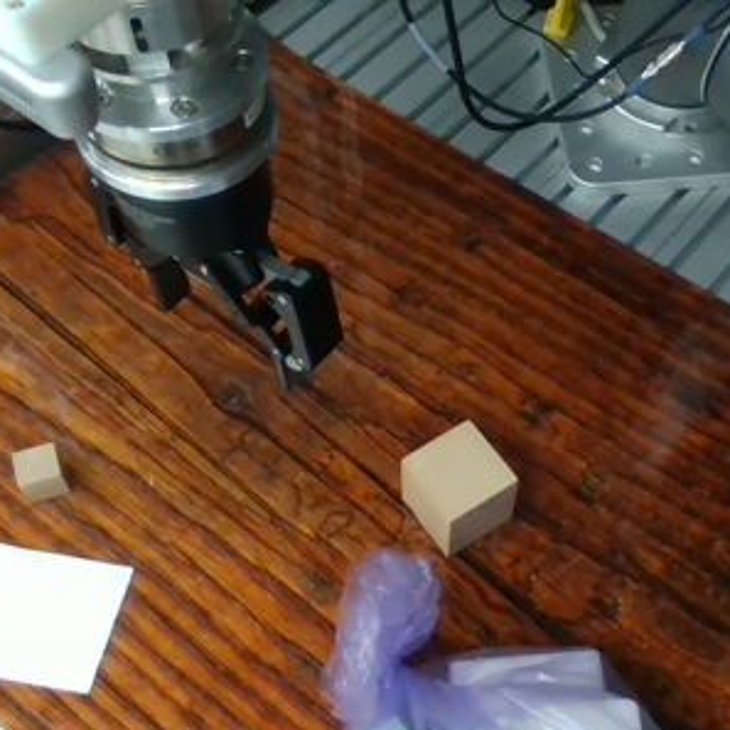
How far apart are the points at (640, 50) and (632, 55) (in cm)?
1.2
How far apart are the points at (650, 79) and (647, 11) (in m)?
0.065
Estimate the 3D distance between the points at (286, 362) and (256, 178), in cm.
11.8
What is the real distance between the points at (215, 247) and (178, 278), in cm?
12.8
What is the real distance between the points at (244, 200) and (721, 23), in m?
0.537
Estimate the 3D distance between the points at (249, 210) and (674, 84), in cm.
56.0
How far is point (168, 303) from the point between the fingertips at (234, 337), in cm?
4.4
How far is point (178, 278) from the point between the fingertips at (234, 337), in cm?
4.7
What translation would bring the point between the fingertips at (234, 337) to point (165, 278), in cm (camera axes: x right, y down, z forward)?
-3.7, -3.2, -1.0
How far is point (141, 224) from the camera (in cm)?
52.3
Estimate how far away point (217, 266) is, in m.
0.563
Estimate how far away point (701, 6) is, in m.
0.901
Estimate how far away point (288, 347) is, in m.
0.589
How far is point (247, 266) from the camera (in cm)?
55.0
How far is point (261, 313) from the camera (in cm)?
57.9
